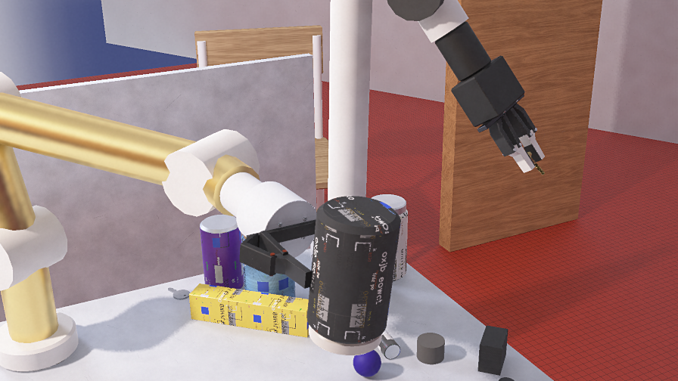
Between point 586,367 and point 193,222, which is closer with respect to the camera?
point 193,222

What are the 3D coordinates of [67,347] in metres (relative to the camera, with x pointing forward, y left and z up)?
(1.184, 0.396, -0.229)

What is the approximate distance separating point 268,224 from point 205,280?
481 mm

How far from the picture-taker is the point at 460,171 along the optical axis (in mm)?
2904

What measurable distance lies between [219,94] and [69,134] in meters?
0.588

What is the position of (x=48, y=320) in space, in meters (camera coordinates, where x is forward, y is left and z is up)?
(1.173, 0.421, -0.189)

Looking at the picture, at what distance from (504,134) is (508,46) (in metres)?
1.790

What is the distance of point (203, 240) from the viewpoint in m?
1.322

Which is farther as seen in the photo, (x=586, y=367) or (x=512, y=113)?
(x=586, y=367)

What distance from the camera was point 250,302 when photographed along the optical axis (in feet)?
4.076

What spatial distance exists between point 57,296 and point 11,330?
448mm

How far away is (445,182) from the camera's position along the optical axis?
2.952 metres

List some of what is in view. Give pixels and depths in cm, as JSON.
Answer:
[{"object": "key", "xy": [179, 293], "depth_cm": 135.5}, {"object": "battery", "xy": [389, 346], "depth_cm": 116.8}, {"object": "box", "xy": [250, 309], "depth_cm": 124.5}, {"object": "cylinder", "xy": [430, 348], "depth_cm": 115.6}]

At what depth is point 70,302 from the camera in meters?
1.623

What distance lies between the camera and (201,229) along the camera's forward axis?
1318 mm

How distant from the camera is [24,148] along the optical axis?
3.516 feet

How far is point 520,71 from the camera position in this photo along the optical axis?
2.871m
